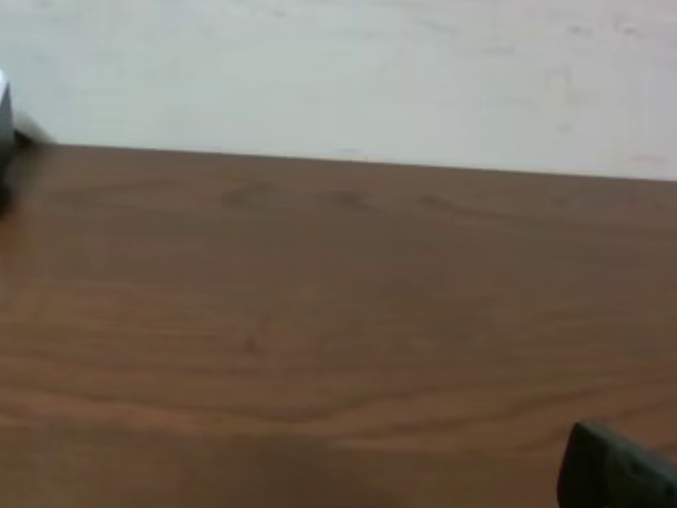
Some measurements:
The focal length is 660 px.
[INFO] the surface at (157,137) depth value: 58cm
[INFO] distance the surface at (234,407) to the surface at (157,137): 33cm
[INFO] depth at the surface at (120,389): 33cm
